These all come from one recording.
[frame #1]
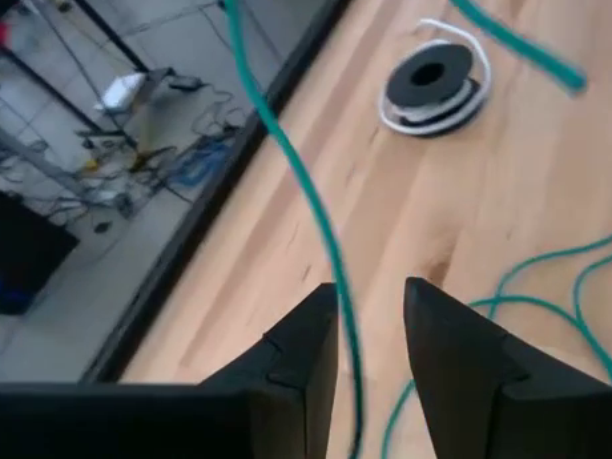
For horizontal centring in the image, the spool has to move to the left.
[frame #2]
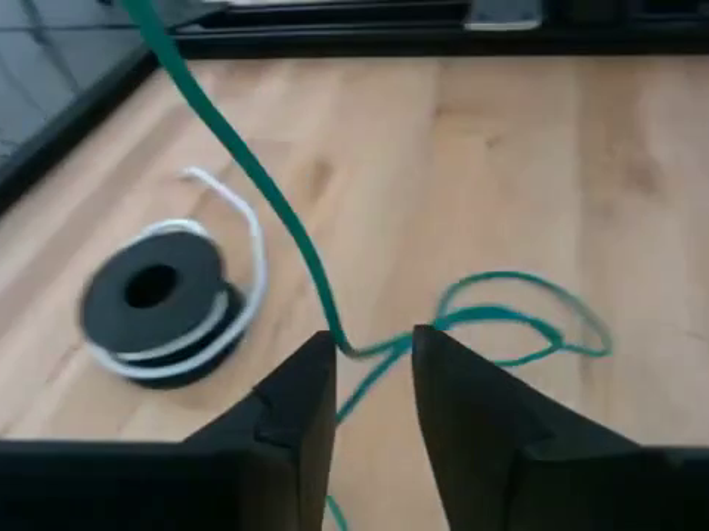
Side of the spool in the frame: left.
